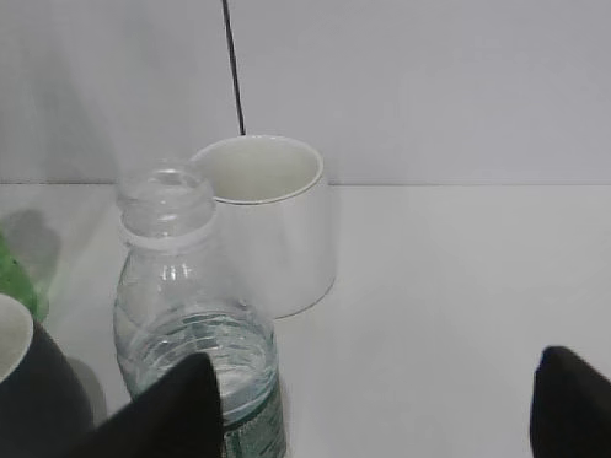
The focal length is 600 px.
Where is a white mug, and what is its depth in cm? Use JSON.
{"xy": [267, 178], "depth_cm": 39.9}
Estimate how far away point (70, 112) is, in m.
0.469
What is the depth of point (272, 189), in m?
0.403
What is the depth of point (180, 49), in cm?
43.8
